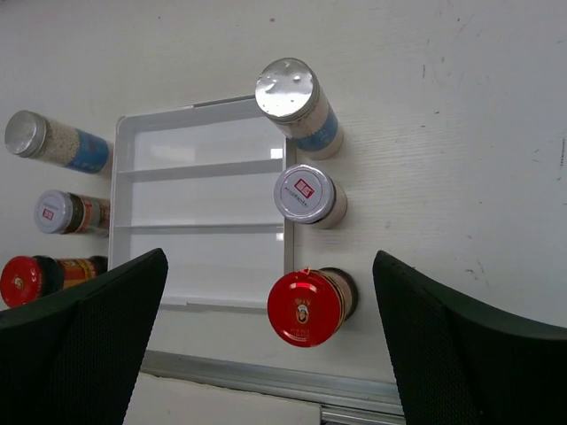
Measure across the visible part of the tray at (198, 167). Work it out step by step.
True size ≈ 27.8 cm
Edges: (200, 307), (202, 103)
Apparent size = √((202 − 200)² + (307 − 103)²) = 204 px
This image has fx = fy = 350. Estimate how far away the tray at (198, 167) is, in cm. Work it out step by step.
Depth = focal length × true size / apparent size = 350 × 27.8 / 204 = 47.7 cm
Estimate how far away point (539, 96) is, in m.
0.370
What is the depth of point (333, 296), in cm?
29.2
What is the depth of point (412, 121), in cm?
41.4
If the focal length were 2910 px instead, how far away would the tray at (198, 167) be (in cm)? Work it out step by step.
Depth = focal length × true size / apparent size = 2910 × 27.8 / 204 = 396.6 cm
